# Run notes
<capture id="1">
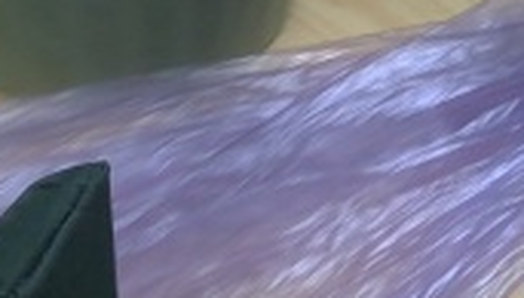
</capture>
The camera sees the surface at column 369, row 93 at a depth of 24.5 cm.
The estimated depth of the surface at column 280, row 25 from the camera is 26.3 cm.
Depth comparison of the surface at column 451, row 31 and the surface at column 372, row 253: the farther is the surface at column 451, row 31.
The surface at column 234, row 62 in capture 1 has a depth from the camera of 24.5 cm.
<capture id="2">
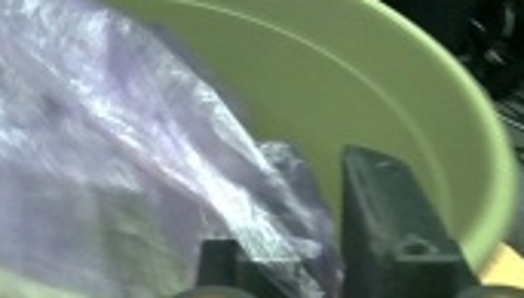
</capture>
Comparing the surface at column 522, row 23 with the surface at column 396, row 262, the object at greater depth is the surface at column 522, row 23.
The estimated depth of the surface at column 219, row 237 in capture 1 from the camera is 20.4 cm.
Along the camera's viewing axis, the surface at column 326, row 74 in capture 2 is 30.1 cm out.
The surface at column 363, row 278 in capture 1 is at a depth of 20.0 cm.
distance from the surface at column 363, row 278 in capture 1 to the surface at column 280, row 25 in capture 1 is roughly 10.9 cm
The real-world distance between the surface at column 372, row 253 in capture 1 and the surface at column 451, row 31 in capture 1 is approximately 11.0 cm.
